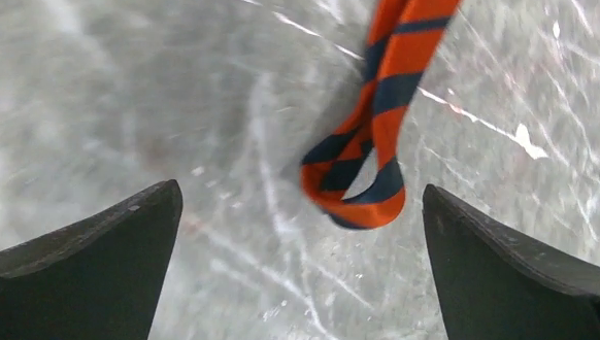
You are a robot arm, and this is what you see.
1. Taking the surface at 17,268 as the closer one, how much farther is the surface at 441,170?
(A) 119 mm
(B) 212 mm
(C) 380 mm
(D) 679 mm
(B)
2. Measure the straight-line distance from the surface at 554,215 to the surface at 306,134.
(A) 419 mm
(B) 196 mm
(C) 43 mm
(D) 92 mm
(B)
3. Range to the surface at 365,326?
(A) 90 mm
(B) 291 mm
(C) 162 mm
(B)
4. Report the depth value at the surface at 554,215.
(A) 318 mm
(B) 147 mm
(A)
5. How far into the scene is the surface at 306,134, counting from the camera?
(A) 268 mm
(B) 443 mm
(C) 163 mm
(A)
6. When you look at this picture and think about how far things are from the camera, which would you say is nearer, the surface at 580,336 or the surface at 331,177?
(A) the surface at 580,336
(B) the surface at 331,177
(A)
